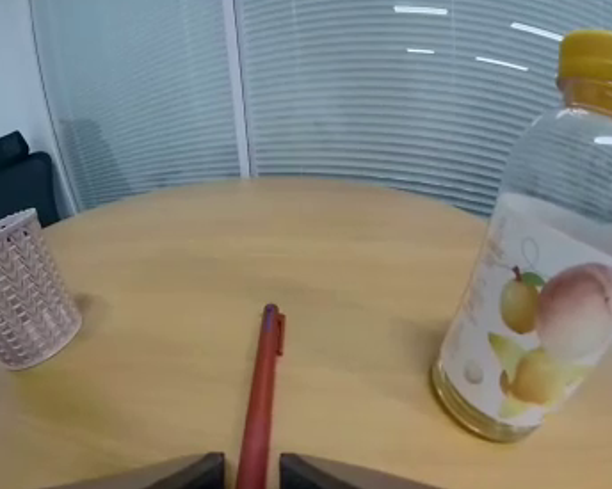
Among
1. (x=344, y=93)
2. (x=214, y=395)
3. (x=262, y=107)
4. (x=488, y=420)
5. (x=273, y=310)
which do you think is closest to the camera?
(x=488, y=420)

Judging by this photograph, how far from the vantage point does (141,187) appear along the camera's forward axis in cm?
101.5

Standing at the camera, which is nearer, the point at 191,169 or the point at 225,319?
the point at 225,319

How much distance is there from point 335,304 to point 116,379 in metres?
0.17

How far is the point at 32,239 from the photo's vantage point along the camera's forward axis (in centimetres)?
13.0

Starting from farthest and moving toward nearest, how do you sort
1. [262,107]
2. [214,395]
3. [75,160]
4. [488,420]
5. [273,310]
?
[75,160]
[262,107]
[273,310]
[214,395]
[488,420]

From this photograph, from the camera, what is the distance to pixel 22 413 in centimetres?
8.5

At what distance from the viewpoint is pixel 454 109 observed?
0.63m

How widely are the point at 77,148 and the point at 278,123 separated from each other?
40.79 inches

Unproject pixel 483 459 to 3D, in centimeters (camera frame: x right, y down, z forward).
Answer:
(9.7, 9.9, 9.9)

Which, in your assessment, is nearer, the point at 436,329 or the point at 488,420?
the point at 488,420

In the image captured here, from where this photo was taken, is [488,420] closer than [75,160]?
Yes

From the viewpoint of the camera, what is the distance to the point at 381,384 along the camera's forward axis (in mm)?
142

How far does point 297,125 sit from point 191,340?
28.55 inches

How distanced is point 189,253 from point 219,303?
4.80 inches

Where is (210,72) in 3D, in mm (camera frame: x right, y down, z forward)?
(-260, -542, 765)

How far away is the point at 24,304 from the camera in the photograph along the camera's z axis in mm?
116

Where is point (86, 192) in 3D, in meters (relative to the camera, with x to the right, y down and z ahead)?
(-1.100, -0.339, 1.137)

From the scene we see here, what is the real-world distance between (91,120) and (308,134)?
3.149ft

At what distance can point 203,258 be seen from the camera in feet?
0.94

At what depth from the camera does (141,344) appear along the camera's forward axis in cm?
15.6

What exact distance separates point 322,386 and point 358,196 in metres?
0.48

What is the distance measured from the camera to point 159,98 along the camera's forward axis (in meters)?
0.84
